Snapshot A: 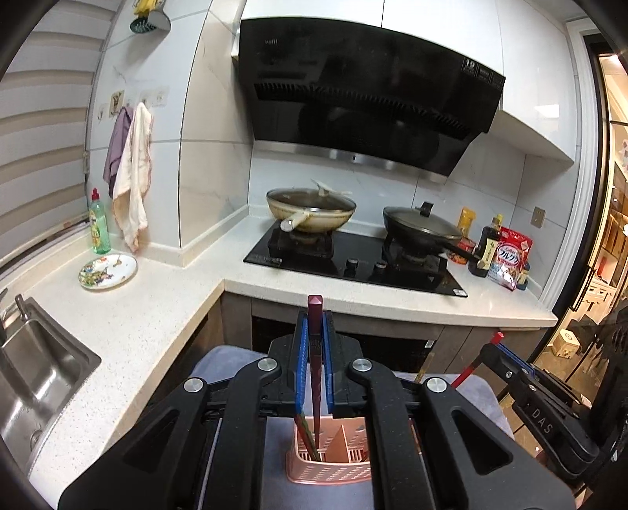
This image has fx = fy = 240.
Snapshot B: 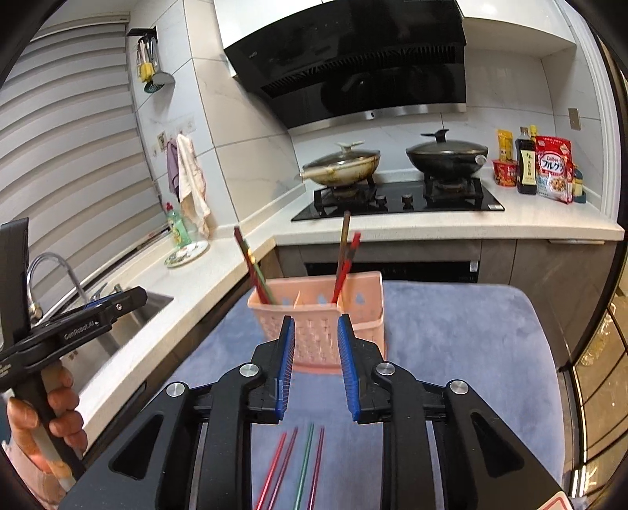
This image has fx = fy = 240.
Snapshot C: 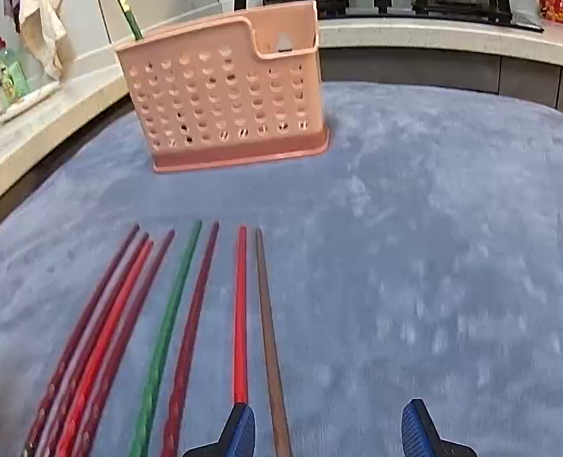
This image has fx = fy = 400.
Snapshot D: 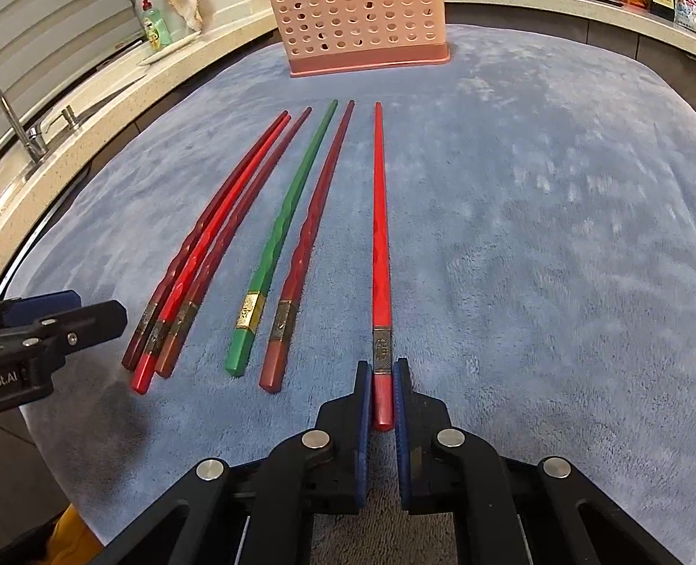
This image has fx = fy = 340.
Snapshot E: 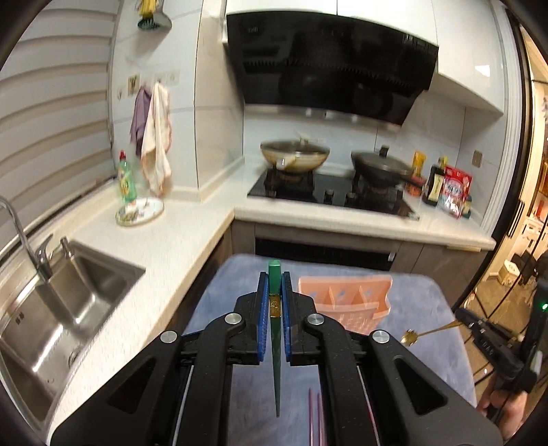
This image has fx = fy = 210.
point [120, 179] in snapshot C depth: 43 cm
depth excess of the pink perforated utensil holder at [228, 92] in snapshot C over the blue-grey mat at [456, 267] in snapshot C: 11 cm
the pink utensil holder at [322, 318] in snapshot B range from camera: 31 cm
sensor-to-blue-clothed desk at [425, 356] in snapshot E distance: 32 cm
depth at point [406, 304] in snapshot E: 47 cm
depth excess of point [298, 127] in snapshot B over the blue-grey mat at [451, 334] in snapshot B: 74 cm
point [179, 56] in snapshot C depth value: 34 cm
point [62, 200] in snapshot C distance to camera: 43 cm
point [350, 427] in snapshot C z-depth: 17 cm
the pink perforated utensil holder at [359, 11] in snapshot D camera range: 27 cm
